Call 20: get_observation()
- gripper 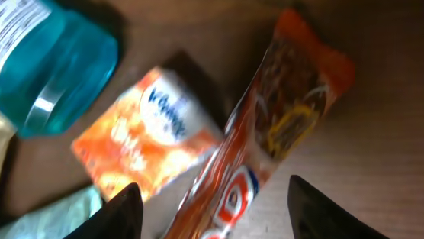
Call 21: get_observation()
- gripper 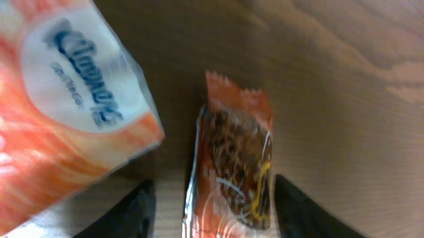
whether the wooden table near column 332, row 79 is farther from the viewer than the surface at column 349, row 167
no
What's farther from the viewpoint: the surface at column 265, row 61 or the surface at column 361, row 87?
the surface at column 361, row 87
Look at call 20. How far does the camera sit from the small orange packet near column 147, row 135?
129 millimeters
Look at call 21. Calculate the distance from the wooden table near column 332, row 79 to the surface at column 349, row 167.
77 millimeters
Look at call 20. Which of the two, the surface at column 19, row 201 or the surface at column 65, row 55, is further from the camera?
the surface at column 19, row 201
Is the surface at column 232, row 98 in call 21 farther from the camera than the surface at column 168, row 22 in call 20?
no
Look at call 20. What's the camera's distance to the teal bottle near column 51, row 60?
132 millimeters
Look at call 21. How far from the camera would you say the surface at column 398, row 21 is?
181 millimeters
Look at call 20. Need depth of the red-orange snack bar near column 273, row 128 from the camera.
114 millimeters
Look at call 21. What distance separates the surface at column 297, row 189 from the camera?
81 millimeters
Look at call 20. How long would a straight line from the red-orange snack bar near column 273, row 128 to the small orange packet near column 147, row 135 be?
64 millimeters
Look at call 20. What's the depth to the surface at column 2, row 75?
130 millimeters
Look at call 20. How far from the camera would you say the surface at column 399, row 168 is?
132 millimeters
